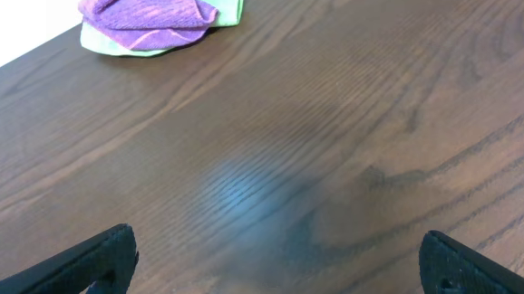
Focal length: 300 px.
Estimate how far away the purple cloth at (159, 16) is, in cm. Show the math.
Physical size: about 16.1 cm
Opposite edges: (84, 16), (215, 16)
Size in the image = 215 - 84 = 131 px
Distance from the camera = focal length * physical size / size in the image = 300 * 16.1 / 131 = 36.9 cm
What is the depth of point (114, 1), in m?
0.358
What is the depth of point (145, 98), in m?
0.341
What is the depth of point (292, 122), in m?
0.267
